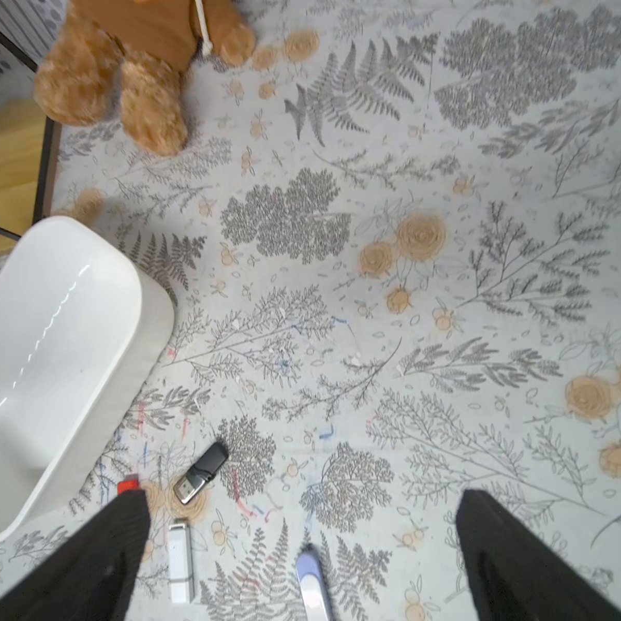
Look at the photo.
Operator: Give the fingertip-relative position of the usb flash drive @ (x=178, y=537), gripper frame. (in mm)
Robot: 107 to the left, then 206 down, then 121 forward
